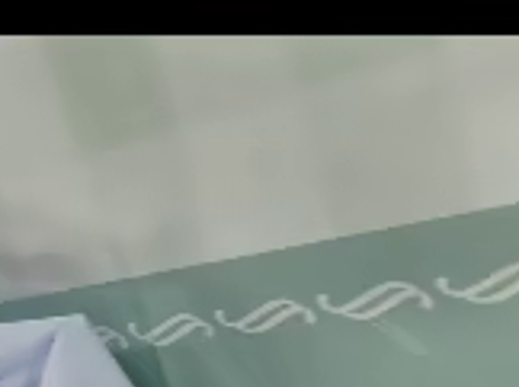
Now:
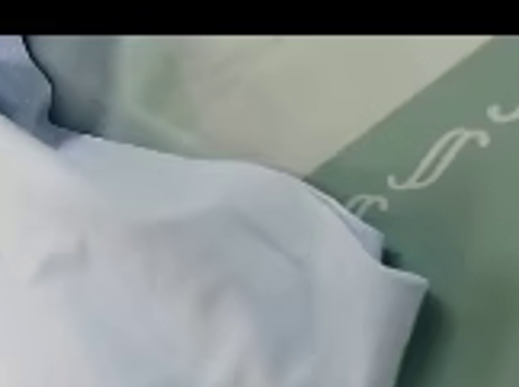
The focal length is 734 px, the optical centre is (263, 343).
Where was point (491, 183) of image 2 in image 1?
out of view
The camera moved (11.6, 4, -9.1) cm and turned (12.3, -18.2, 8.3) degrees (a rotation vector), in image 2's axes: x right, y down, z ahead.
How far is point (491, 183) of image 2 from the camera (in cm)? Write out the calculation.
Same point in image 1: out of view, so can't triangulate
Estimated depth ≈ 20.1 cm
